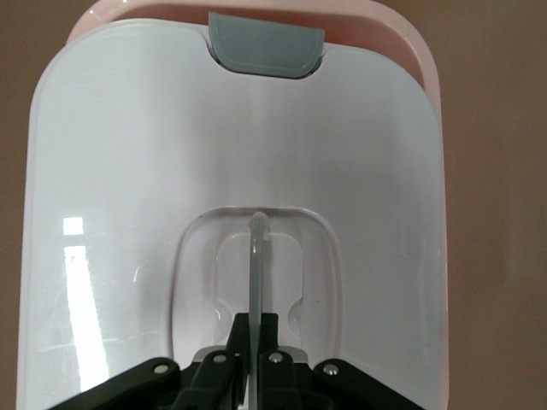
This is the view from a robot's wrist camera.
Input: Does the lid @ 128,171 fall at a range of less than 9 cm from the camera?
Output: No
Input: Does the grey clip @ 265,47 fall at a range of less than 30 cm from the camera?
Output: Yes
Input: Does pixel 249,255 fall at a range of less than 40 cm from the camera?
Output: Yes
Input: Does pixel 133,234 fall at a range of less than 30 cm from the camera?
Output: Yes
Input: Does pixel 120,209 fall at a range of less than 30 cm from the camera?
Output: Yes
